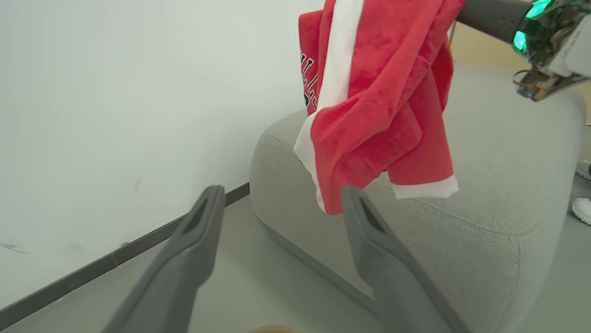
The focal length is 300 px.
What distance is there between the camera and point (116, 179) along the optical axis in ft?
2.109

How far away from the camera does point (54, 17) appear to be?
18.87 inches

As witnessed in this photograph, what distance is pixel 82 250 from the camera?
2.075ft

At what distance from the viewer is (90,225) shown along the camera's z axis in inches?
24.84

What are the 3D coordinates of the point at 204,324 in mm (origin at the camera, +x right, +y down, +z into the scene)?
(-185, 323, 584)

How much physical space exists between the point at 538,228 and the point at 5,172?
0.849 m

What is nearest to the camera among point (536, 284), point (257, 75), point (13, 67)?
point (536, 284)

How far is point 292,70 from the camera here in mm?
917

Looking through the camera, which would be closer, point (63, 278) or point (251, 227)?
point (63, 278)

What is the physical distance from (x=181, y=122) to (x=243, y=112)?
0.187 meters

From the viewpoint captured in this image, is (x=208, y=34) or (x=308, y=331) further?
(x=208, y=34)

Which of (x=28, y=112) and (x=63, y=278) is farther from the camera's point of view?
(x=63, y=278)

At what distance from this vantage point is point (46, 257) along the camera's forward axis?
1.914 ft

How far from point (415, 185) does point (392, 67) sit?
10.5 cm

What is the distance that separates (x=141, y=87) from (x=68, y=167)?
217 millimetres

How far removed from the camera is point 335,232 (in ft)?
1.739

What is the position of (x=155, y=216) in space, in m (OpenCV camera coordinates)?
(-0.359, 0.129, 0.742)

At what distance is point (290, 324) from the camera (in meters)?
0.589

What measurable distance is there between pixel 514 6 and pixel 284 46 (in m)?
0.734

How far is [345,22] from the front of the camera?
205 millimetres

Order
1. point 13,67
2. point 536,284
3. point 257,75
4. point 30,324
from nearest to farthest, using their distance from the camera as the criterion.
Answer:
point 536,284 < point 13,67 < point 30,324 < point 257,75

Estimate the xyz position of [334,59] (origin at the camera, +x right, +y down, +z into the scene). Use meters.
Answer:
(0.027, -0.075, 0.209)

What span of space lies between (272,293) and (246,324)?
0.090m
